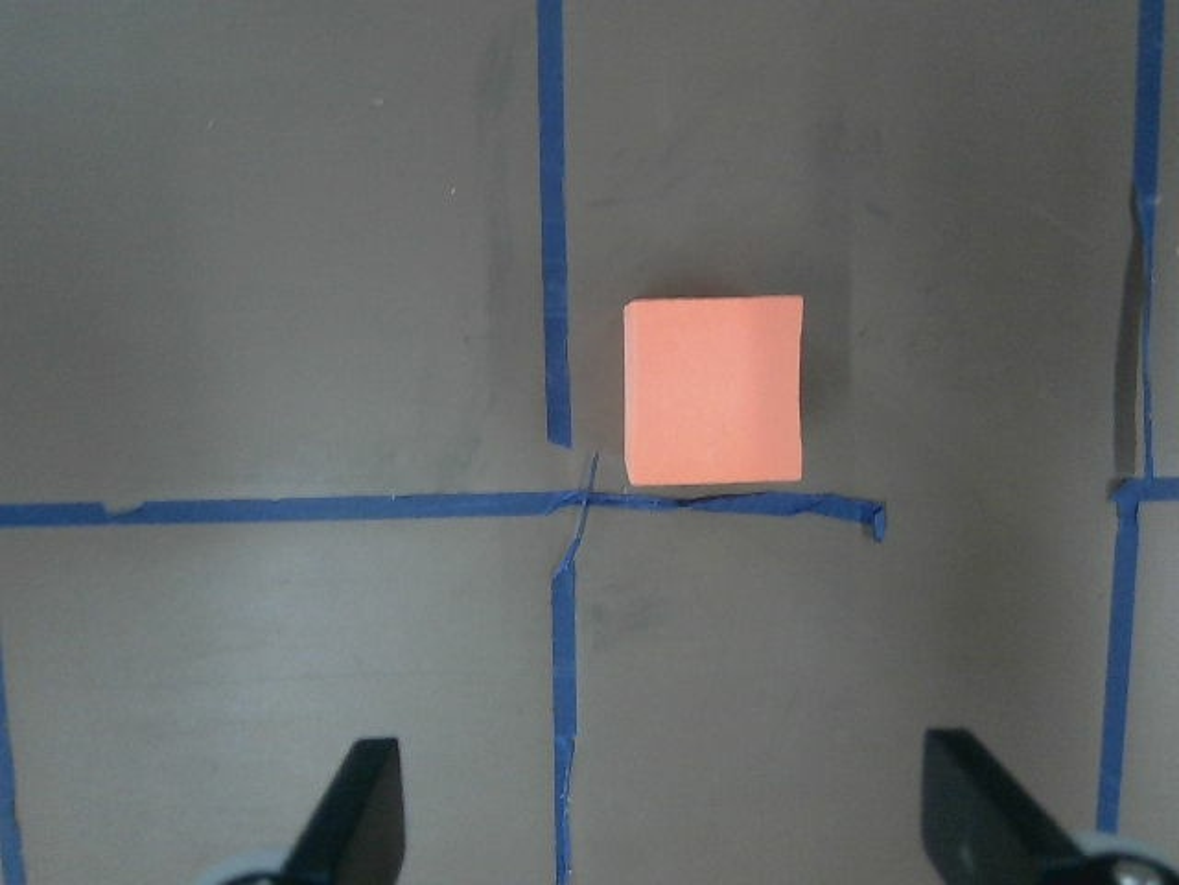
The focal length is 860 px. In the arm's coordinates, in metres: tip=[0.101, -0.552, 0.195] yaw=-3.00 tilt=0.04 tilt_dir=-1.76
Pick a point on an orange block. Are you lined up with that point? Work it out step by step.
Orange block: at (713, 410)
Where the gripper would land: (620, 553)
Offset right in the picture ≈ 0.031 m
Offset up in the picture ≈ 0.060 m
Picture right, in the arm's axes = (cos(yaw), sin(yaw)) = (cos(-3.00), sin(-3.00)) = (-0.990, -0.141)
Picture up, in the arm's axes = (-sin(yaw), cos(yaw)) = (0.141, -0.990)
Move = offset right × picture right + offset up × picture up = 0.031 × (-0.990, -0.141) + 0.060 × (0.141, -0.990) = (-0.022, -0.064) m
Target = tip + move = (0.101, -0.552) + (-0.022, -0.064) = (0.079, -0.616) m
Distance to move = √((-0.022)² + (-0.064)²) = 0.068 m
Lined up (within 0.02 m)? 0.068 ≥ 0.02, so no
